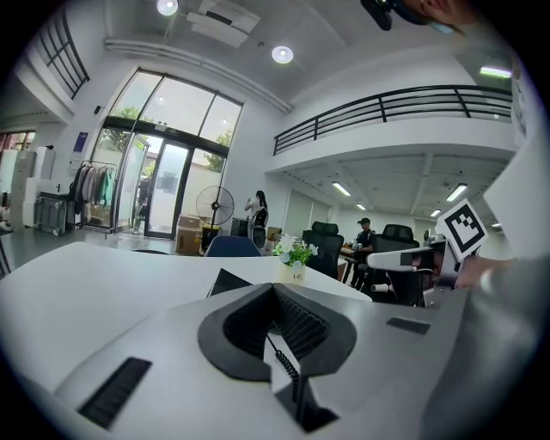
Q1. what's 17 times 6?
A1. 17 times 6 is 102.

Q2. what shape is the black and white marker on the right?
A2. Square, tilted

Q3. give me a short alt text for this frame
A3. Fisheye view of a bright office with a mezzanine

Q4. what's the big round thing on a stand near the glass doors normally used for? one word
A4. Cooling

Q5. Does the pot near <293, 273> lie farther from the camera than the spot at <272, 167>? (Y/N)
A5. N.

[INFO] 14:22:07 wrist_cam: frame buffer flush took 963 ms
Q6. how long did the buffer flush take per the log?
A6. 963 ms

